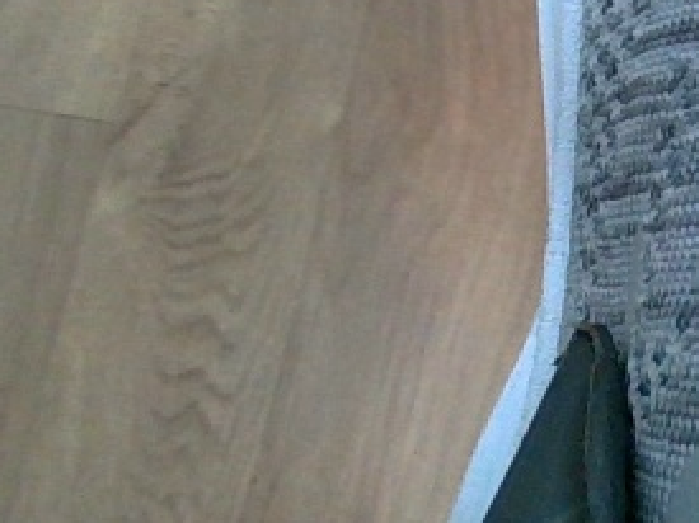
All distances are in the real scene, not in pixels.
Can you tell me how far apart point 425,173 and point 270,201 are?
0.071 meters

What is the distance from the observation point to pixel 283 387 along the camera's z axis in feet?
1.469

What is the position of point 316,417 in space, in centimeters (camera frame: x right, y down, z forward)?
(-1.2, 6.4, 44.1)

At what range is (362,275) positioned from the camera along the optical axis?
43.9 centimetres

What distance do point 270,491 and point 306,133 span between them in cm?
15.2

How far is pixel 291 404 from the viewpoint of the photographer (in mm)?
446

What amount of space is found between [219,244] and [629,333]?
386 millimetres

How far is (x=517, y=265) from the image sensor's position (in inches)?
16.37

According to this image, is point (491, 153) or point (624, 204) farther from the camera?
point (491, 153)

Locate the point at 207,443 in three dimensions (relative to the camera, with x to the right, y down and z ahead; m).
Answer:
(-0.058, 0.076, 0.458)

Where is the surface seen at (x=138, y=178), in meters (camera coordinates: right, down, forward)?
(-0.095, -0.039, 0.485)

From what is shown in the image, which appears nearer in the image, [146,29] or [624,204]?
[624,204]

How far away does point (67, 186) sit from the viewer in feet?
1.634

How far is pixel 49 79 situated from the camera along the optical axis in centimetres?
50.8

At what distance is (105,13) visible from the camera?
0.501 meters

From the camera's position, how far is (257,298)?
45.5cm

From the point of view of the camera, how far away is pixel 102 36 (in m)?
0.500

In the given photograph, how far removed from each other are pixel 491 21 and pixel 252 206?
0.133m

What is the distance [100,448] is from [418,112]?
20.1 centimetres

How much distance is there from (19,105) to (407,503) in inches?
10.45

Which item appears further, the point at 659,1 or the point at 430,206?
the point at 430,206
